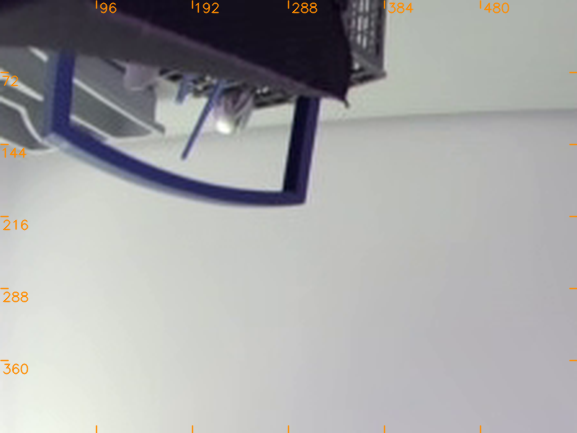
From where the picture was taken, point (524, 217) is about 73.1 centimeters away.
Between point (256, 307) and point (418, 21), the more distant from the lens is point (256, 307).
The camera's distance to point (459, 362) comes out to 73.4 centimeters.
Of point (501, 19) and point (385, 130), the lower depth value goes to point (501, 19).
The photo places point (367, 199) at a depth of 83.3 centimeters.
